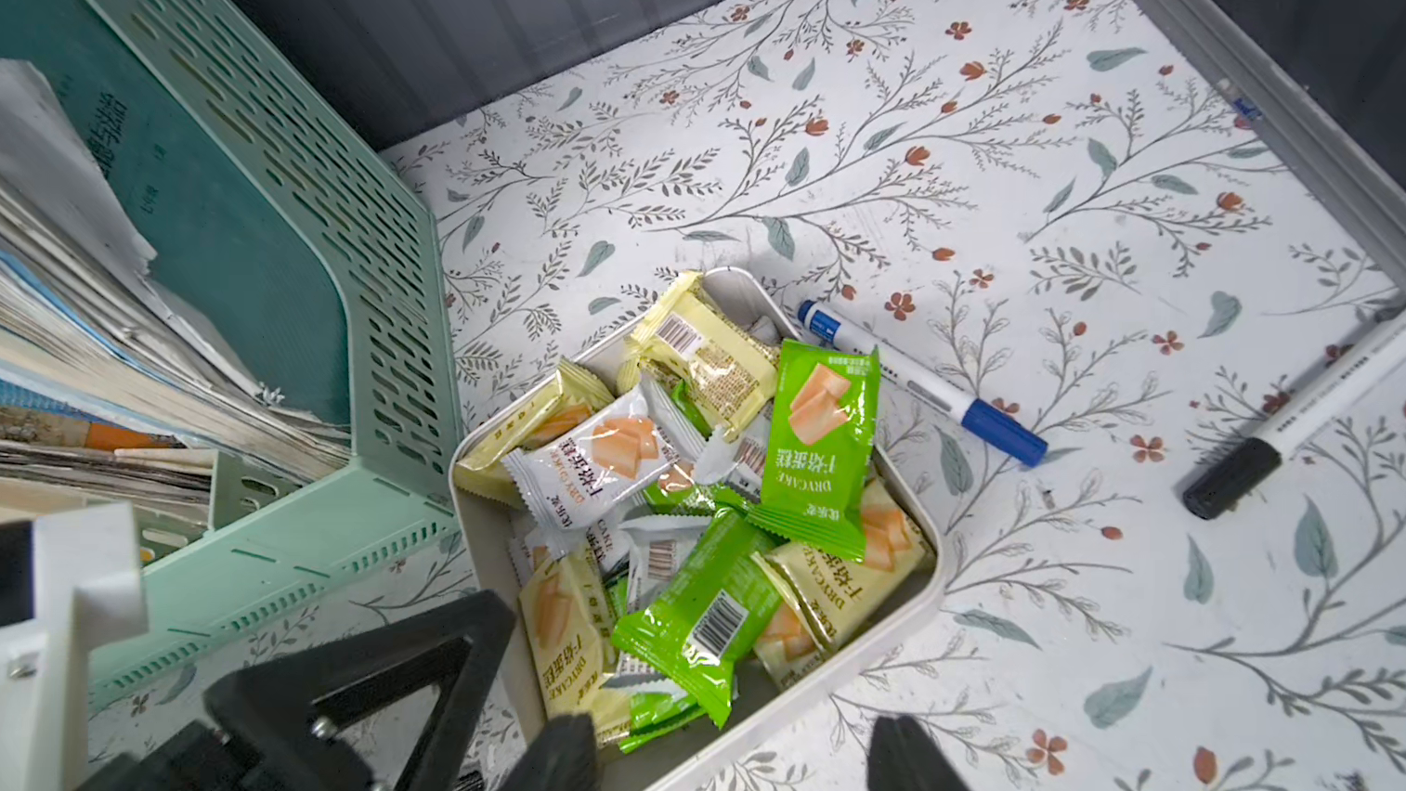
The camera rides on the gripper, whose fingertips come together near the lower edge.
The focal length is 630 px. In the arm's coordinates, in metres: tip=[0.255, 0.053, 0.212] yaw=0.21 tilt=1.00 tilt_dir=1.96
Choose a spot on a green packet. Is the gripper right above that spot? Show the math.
Green packet: pixel (823, 423)
Going straight down, the gripper lands at: (868, 762)
Gap right in the picture ≈ -0.002 m
Gap up in the picture ≈ 0.118 m
Picture right, in the arm's axes = (cos(yaw), sin(yaw)) = (cos(0.21), sin(0.21)) = (0.978, 0.208)
Picture up, in the arm's axes = (-sin(yaw), cos(yaw)) = (-0.208, 0.978)
Move = gap right × picture right + gap up × picture up = -0.002 × (0.978, 0.208) + 0.118 × (-0.208, 0.978) = (-0.026, 0.115) m
Target = tip + move = (0.255, 0.053) + (-0.026, 0.115) = (0.229, 0.168) m
Distance to move = √((-0.026)² + 0.115²) = 0.118 m
Lined up (within 0.02 m)? 0.118 ≥ 0.02, so no
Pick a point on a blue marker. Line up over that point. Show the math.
Blue marker: pixel (1008, 432)
Going straight down, the gripper lands at: (868, 762)
Gap right in the picture ≈ 0.079 m
Gap up in the picture ≈ 0.128 m
Picture right, in the arm's axes = (cos(yaw), sin(yaw)) = (cos(0.21), sin(0.21)) = (0.978, 0.208)
Picture up, in the arm's axes = (-sin(yaw), cos(yaw)) = (-0.208, 0.978)
Move = gap right × picture right + gap up × picture up = 0.079 × (0.978, 0.208) + 0.128 × (-0.208, 0.978) = (0.051, 0.142) m
Target = tip + move = (0.255, 0.053) + (0.051, 0.142) = (0.306, 0.195) m
Distance to move = √(0.051² + 0.142²) = 0.151 m
Lined up to begin with (within 0.02 m)? 0.151 ≥ 0.02, so no
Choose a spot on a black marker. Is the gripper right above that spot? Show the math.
Black marker: pixel (1373, 358)
Going straight down, the gripper lands at: (868, 762)
Gap right in the picture ≈ 0.231 m
Gap up in the picture ≈ 0.143 m
Picture right, in the arm's axes = (cos(yaw), sin(yaw)) = (cos(0.21), sin(0.21)) = (0.978, 0.208)
Picture up, in the arm's axes = (-sin(yaw), cos(yaw)) = (-0.208, 0.978)
Move = gap right × picture right + gap up × picture up = 0.231 × (0.978, 0.208) + 0.143 × (-0.208, 0.978) = (0.196, 0.188) m
Target = tip + move = (0.255, 0.053) + (0.196, 0.188) = (0.451, 0.241) m
Distance to move = √(0.196² + 0.188²) = 0.272 m
Lined up (within 0.02 m)? 0.272 ≥ 0.02, so no
